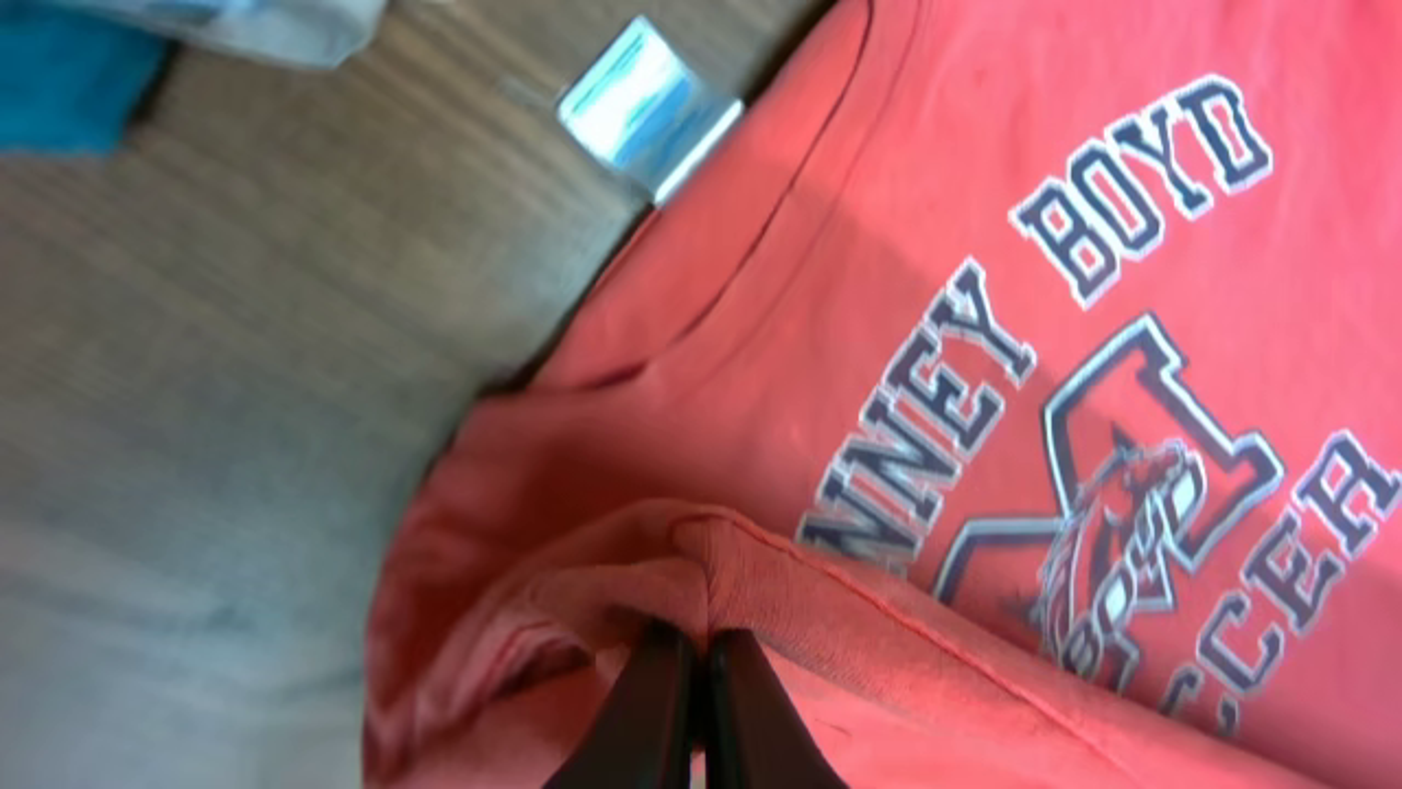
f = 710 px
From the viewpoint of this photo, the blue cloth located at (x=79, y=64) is 14.0 centimeters away.
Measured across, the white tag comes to 3.6 centimeters.
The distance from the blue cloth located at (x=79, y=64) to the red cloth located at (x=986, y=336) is 23.8 centimeters.
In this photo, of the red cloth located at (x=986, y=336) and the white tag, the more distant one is the red cloth.
